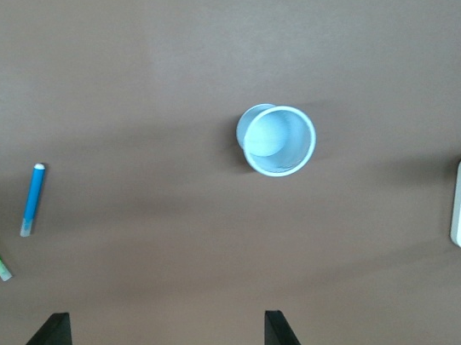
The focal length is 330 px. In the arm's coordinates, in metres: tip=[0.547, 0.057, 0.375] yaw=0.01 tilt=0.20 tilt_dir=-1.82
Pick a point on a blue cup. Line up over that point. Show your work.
Blue cup: pixel (277, 141)
Spot straight below the gripper: (193, 162)
Error right in the picture: about 0.129 m
Error up in the picture: about 0.034 m
Picture right, in the arm's axes = (cos(yaw), sin(yaw)) = (cos(0.01), sin(0.01)) = (1.000, 0.010)
Picture up, in the arm's axes = (-sin(yaw), cos(yaw)) = (-0.010, 1.000)
Move = error right * picture right + error up * picture up = 0.129 * (1.000, 0.010) + 0.034 * (-0.010, 1.000) = (0.129, 0.035) m
New position = tip + move = (0.547, 0.057) + (0.129, 0.035) = (0.676, 0.092) m
Length of the move = sqrt(0.129^2 + 0.035^2) = 0.134 m
Lined up before moving (within 0.02 m)? 0.134 >= 0.02, so no
